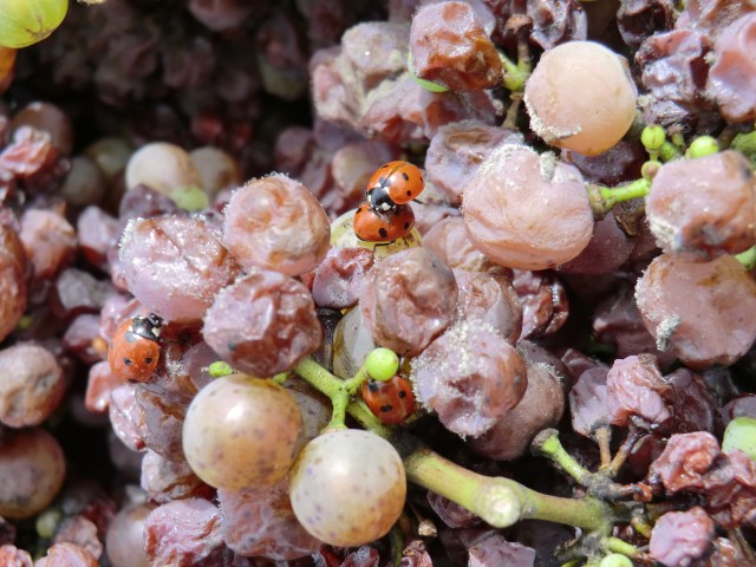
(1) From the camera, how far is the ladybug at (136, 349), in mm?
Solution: about 136 mm
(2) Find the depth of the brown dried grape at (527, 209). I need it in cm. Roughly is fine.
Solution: about 13 cm
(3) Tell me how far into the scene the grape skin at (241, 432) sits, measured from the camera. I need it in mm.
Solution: about 117 mm
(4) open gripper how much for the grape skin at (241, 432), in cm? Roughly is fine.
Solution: about 1 cm
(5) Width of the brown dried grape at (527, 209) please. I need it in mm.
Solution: about 13 mm
